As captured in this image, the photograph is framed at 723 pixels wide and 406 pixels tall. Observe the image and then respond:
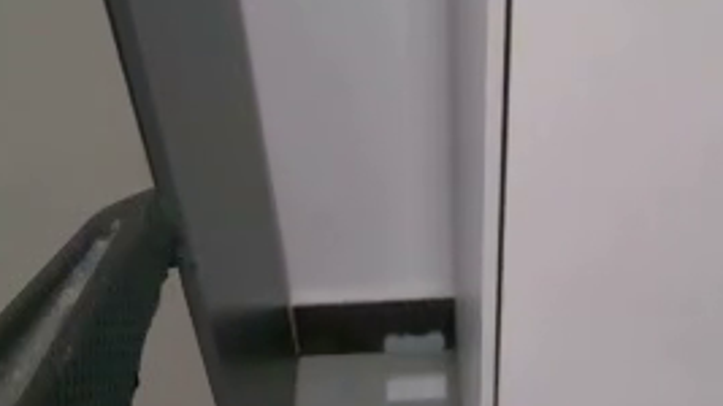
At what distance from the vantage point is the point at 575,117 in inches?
17.91

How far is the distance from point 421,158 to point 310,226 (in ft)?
0.400

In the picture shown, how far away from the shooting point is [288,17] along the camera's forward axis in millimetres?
676

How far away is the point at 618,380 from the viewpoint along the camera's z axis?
57.5 cm

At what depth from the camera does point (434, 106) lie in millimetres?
710

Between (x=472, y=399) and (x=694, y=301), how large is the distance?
0.642 feet

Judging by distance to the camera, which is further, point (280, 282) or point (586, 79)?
point (280, 282)

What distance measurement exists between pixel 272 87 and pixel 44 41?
0.928 ft

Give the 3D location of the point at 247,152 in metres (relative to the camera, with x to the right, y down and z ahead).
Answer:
(-0.081, -0.036, 0.662)

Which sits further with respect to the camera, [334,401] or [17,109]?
[334,401]

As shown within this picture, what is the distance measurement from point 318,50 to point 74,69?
0.891 feet

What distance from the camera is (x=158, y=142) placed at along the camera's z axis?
1.544 ft

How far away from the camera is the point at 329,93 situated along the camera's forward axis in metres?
0.712

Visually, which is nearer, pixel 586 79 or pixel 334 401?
pixel 586 79

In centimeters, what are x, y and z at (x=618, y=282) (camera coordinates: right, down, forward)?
(15.6, 4.8, 52.2)

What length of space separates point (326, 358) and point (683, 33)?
533mm

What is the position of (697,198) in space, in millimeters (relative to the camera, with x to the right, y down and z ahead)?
(189, -2, 483)

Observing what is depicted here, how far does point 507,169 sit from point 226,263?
204mm

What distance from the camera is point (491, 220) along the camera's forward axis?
0.495 m

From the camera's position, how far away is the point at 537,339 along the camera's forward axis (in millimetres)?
553

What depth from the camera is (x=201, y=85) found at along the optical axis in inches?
21.50
